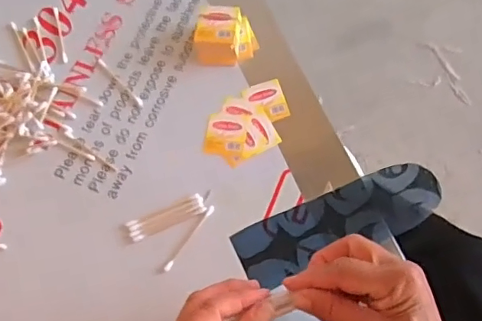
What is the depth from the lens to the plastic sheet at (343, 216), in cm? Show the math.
Opposite edges: (240, 263), (439, 183)
Physical size parallel to the image plane ≈ 19.5 cm
Size in pixels = √((439 − 240)² + (263 − 183)²) = 214 px
Focal length ≈ 510 px
Distance = focal length × physical size / size in pixels = 510 × 19.5 / 214 = 46.5 cm
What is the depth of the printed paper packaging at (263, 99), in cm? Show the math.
Opposite edges: (259, 83), (273, 122)
Physical size parallel to the image plane ≈ 4.1 cm
Size in pixels = √((273 − 259)² + (122 − 83)²) = 41 px
Distance = focal length × physical size / size in pixels = 510 × 4.1 / 41 = 51.0 cm
